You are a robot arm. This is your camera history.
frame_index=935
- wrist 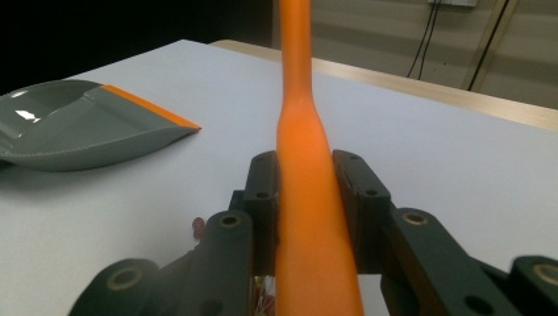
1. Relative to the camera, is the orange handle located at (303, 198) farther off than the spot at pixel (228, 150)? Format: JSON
{"result": false}
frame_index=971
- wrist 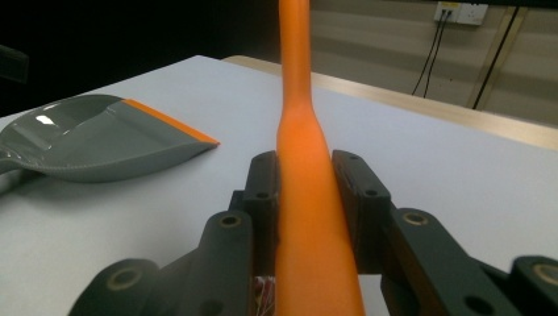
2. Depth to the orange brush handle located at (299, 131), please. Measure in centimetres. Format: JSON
{"result_cm": 9.7}
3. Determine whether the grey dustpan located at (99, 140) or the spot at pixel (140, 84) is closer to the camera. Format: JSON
{"result": "grey dustpan located at (99, 140)"}
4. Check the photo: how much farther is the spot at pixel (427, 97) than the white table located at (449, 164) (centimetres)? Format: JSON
{"result_cm": 104.7}
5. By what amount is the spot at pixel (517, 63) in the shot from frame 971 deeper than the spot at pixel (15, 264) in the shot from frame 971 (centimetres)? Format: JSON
{"result_cm": 90.4}
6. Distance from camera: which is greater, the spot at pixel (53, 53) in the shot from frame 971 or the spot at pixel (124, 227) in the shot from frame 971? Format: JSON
{"result": "spot at pixel (53, 53) in the shot from frame 971"}
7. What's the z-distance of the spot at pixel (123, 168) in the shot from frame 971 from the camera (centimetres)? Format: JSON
{"result_cm": 23.6}
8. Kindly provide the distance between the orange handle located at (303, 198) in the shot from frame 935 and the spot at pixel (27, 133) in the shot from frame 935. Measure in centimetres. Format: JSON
{"result_cm": 30.9}
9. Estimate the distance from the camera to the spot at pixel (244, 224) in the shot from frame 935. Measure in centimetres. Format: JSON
{"result_cm": 6.8}
